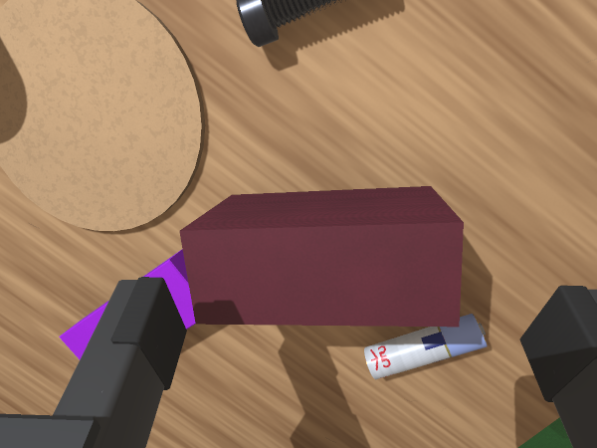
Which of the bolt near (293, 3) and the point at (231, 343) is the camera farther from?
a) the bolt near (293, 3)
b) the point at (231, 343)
b
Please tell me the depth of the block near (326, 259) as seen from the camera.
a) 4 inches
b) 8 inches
a
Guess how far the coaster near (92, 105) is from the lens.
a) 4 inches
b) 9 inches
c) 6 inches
c
